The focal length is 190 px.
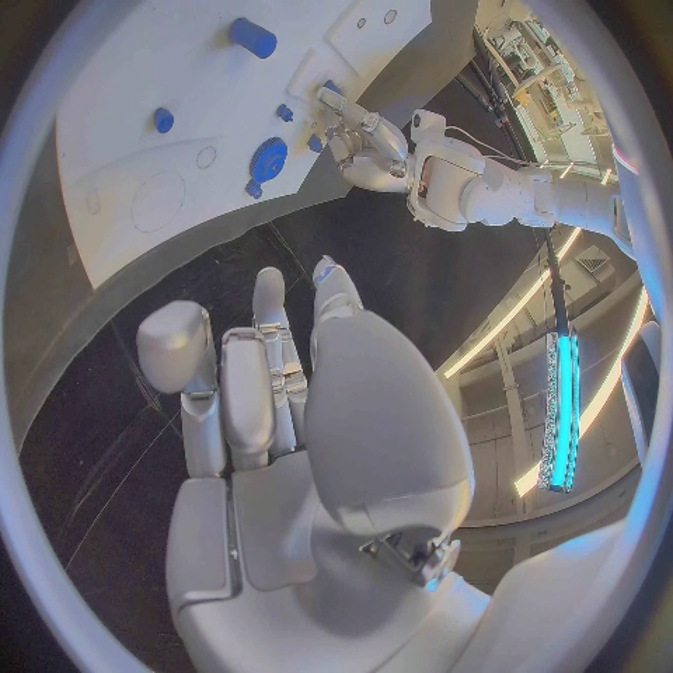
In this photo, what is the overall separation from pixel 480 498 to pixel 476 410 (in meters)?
1.04

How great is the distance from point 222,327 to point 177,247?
519 millimetres

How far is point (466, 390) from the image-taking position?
2414 millimetres

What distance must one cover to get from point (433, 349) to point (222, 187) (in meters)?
1.25

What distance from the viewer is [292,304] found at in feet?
2.83

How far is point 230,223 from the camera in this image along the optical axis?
0.29 metres

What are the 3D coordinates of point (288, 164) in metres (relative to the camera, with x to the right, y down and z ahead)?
(-0.074, -0.240, 0.274)

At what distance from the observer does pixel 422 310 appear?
104.4cm

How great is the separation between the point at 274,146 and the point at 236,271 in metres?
0.66

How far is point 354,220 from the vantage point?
0.92m

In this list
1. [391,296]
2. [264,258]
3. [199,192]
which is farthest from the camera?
[391,296]

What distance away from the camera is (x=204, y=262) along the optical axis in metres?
0.68

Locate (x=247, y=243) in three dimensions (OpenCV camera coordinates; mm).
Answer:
(-400, -359, 821)

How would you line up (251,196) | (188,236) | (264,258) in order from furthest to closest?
(264,258) > (251,196) > (188,236)

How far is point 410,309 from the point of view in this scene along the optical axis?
41.28 inches

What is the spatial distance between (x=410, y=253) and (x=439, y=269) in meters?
0.20

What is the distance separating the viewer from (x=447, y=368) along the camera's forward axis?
6.783 feet

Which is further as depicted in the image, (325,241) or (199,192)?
(325,241)

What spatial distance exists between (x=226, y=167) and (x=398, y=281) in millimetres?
978

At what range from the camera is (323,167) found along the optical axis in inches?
14.85

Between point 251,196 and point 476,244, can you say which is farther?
point 476,244

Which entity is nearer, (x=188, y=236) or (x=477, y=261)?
(x=188, y=236)

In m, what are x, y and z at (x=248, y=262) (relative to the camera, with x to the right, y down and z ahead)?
(-0.378, -0.272, 0.805)
